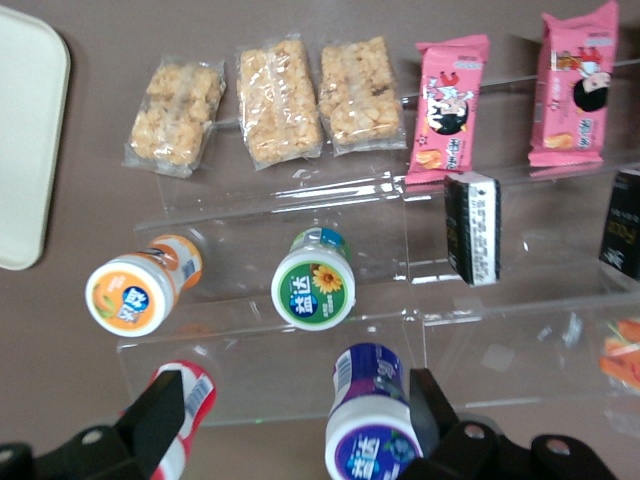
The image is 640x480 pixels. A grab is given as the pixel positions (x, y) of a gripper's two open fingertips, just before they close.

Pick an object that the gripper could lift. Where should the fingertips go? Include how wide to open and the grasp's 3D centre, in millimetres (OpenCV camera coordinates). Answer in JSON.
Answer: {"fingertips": [[434, 229], [503, 222]], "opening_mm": 51, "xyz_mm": [109, -11, 291]}

